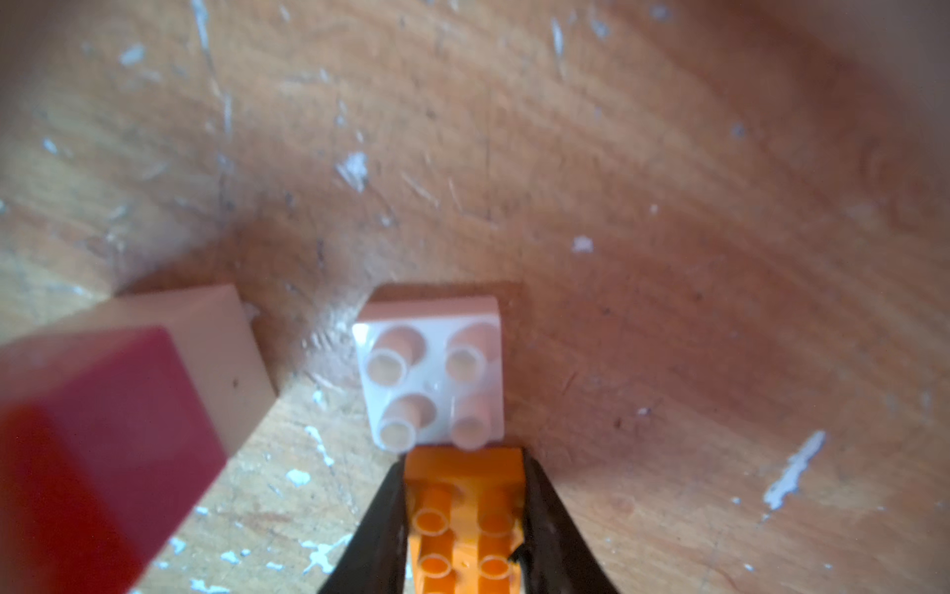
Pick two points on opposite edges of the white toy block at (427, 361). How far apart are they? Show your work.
Real span ≈ 3.6 cm
Edges: (424, 301), (432, 443)
Span in pixels = √((432 − 424)² + (443 − 301)²) = 142 px
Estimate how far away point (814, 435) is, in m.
0.089
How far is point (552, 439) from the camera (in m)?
0.092
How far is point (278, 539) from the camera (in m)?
0.109
